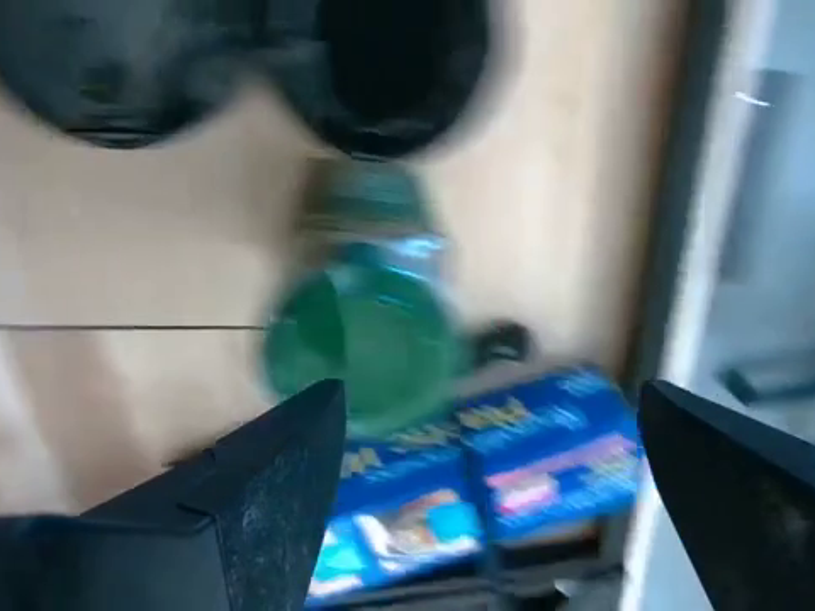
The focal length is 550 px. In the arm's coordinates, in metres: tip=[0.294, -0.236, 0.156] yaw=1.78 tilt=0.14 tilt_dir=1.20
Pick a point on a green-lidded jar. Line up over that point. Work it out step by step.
Green-lidded jar: pixel (362, 340)
Where the gripper would land: (424, 199)
Offset right in the image ≈ -0.027 m
Offset up in the image ≈ 0.009 m (measured in the arm's xy plane; from this camera angle, the point appears below the landing spot)
Image right, in the arm's axes = (cos(yaw), sin(yaw)) = (cos(1.78), sin(1.78)) = (-0.208, 0.978)
Image up, in the arm's axes = (-sin(yaw), cos(yaw)) = (-0.978, -0.208)
Move = offset right · image right + offset up · image up = -0.027 · (-0.208, 0.978) + 0.009 · (-0.978, -0.208) = (-0.003, -0.028) m
Target = tip + move = (0.294, -0.236) + (-0.003, -0.028) = (0.291, -0.264) m
Distance to move = √((-0.003)² + (-0.028)²) = 0.028 m
Lined up before the move (within 0.02 m)? 0.028 ≥ 0.02, so no
